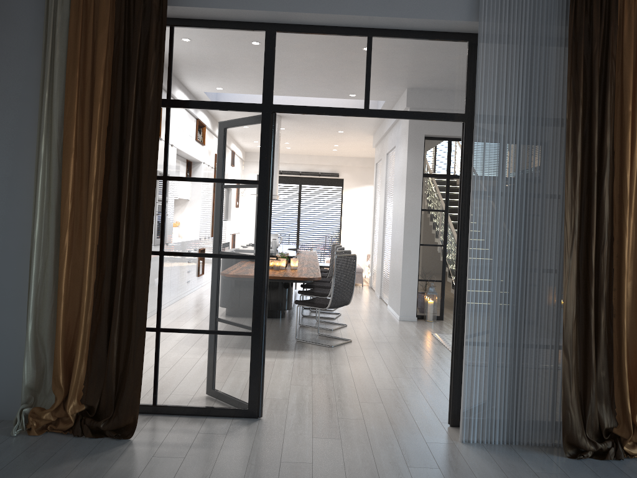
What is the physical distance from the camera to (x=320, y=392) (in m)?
4.42

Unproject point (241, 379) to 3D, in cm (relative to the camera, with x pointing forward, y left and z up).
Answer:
(378, 53, -106)

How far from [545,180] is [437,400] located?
1935 millimetres

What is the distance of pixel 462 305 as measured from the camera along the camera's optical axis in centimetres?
378

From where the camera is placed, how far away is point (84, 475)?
9.32ft

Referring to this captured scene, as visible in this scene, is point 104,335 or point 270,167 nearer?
point 104,335

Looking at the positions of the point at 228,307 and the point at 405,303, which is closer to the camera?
the point at 228,307

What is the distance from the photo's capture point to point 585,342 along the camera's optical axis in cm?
342

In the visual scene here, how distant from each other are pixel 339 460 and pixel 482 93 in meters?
2.40

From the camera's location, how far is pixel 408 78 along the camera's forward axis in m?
3.78

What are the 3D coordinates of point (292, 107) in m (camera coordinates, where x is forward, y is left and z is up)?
(3.76, 0.18, 0.80)

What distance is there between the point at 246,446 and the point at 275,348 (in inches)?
101

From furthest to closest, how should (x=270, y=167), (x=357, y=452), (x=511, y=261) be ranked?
(x=270, y=167)
(x=511, y=261)
(x=357, y=452)

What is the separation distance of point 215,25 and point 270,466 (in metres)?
2.81

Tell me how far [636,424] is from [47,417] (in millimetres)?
3606

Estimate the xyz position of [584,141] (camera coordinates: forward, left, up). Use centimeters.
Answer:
(347, -168, 52)

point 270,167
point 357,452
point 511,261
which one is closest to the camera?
point 357,452

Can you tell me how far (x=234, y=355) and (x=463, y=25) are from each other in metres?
2.69

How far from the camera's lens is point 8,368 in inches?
139

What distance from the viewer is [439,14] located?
3.56 m

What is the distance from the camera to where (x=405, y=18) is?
3.58m

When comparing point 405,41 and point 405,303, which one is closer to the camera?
point 405,41

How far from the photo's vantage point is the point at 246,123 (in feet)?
12.4
